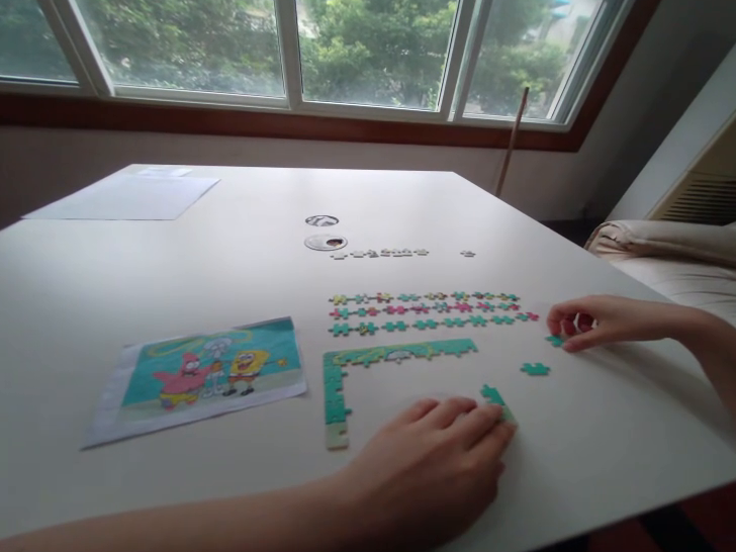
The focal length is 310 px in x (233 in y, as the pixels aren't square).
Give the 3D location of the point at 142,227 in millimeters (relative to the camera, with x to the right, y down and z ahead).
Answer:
(-770, -227, 1137)

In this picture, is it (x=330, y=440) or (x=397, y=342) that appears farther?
(x=397, y=342)

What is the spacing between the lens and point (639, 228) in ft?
3.968

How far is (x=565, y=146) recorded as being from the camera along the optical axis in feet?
5.500

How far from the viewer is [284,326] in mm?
341

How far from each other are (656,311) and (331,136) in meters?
1.525

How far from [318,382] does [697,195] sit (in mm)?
2021

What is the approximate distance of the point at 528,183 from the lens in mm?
1782

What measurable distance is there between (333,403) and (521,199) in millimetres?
2035

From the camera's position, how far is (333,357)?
0.305 metres

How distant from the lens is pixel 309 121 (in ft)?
4.419

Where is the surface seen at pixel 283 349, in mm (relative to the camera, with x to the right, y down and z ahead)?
(-79, 93, 314)

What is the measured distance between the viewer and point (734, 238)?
1.226 metres

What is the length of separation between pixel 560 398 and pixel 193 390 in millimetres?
311

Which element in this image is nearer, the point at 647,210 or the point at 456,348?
the point at 456,348

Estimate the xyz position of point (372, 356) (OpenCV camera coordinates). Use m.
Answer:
(0.006, 0.102, 0.306)

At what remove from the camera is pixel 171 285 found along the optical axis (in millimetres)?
1256

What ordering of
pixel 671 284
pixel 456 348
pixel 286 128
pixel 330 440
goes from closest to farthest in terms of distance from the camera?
pixel 330 440 → pixel 456 348 → pixel 671 284 → pixel 286 128

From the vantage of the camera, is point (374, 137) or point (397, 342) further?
point (374, 137)

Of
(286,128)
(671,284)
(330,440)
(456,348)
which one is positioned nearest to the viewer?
(330,440)

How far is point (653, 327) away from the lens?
0.256m

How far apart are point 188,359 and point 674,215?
2.090 m

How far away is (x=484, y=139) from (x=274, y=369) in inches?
69.60
